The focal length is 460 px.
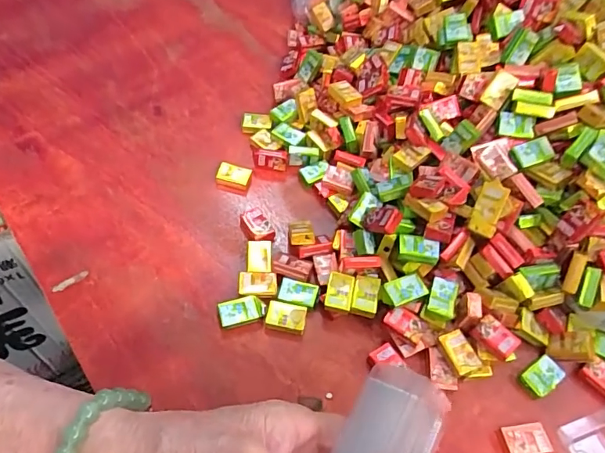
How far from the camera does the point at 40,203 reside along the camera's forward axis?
1.110 ft

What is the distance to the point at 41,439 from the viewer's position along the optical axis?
211 mm

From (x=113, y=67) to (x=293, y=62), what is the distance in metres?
0.171

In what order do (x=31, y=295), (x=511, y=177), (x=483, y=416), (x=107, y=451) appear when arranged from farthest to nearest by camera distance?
(x=31, y=295)
(x=511, y=177)
(x=483, y=416)
(x=107, y=451)

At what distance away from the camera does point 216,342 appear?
290mm

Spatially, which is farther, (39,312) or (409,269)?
(39,312)

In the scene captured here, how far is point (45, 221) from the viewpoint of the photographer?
329 millimetres

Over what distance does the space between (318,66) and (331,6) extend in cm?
8.7

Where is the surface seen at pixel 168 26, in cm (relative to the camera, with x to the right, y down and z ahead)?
(-13.8, -20.5, 46.9)

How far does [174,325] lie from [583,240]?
27.2 centimetres

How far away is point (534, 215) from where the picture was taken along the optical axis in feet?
1.059

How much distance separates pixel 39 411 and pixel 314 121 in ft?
0.919

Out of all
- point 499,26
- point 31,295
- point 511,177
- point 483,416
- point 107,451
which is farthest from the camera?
point 31,295

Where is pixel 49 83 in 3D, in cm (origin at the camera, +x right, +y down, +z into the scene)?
(-23.1, -13.1, 41.1)

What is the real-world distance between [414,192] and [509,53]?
0.134m

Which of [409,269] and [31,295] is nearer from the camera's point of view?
[409,269]

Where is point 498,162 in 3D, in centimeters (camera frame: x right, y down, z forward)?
(13.6, -4.4, 32.5)

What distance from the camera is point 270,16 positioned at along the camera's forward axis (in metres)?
0.492

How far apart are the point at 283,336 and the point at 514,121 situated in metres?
0.223

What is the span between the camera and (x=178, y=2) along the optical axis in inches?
20.02

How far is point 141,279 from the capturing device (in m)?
0.311

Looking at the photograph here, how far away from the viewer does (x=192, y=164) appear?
0.371m

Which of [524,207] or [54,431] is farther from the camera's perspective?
[524,207]
